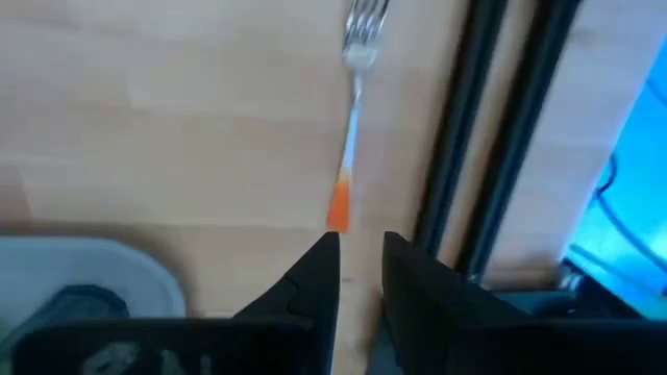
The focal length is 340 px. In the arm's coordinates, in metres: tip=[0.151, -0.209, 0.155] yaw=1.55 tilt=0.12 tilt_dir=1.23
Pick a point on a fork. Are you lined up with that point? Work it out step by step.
Fork: pixel (351, 125)
Going straight down, the gripper lands at: (321, 127)
Offset right in the picture: about 0.024 m
Offset up in the picture: about 0.001 m
Picture right, in the arm's axes = (cos(yaw), sin(yaw)) = (cos(1.55), sin(1.55)) = (0.021, 1.000)
Picture up, in the arm's axes = (-sin(yaw), cos(yaw)) = (-1.000, 0.021)
Move = offset right * picture right + offset up * picture up = 0.024 * (0.021, 1.000) + 0.001 * (-1.000, 0.021) = (0.000, 0.024) m
New position = tip + move = (0.151, -0.209) + (0.000, 0.024) = (0.151, -0.185) m
Distance to move = sqrt(0.000^2 + 0.024^2) = 0.024 m
Lined up (within 0.02 m)? 0.024 >= 0.02, so no
